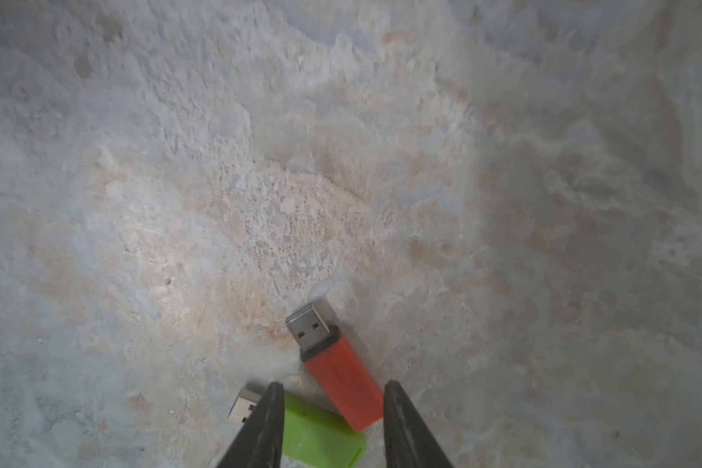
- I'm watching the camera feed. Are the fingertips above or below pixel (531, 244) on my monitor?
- below
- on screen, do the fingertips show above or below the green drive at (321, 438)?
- above
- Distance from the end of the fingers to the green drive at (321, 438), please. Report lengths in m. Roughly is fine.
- 0.03 m
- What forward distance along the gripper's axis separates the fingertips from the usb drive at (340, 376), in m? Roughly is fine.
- 0.01 m
